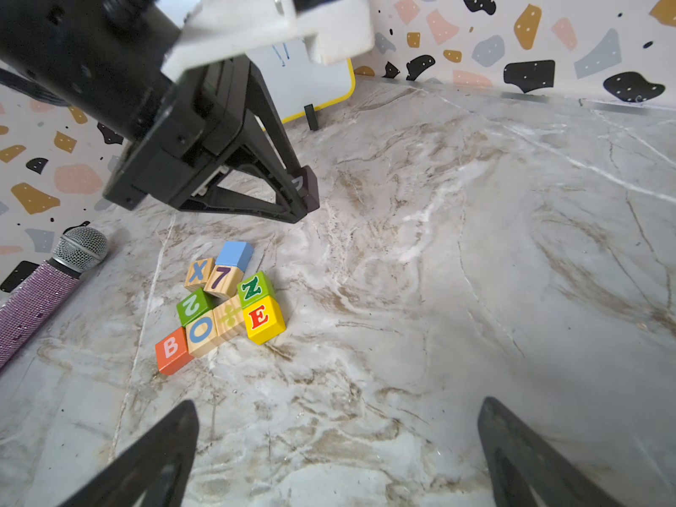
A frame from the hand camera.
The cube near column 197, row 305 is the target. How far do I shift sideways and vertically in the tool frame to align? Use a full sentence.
It's 0.143 m left and 0.083 m down in the gripper's frame.

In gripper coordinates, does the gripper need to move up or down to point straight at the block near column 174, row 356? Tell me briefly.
You'd move down.

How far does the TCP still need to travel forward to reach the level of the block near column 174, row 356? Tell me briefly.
Around 0.128 m forward.

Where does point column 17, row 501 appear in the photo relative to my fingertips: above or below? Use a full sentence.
Point column 17, row 501 appears below the fingertips in the photo.

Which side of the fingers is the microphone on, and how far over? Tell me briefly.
0.357 m left, approximately.

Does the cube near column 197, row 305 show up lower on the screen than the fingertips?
No.

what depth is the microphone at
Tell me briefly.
Approximately 0.338 m.

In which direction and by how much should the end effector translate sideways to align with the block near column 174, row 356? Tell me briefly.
Roughly 0.152 m left.

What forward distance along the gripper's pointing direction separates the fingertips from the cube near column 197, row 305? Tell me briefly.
Something like 0.167 m.

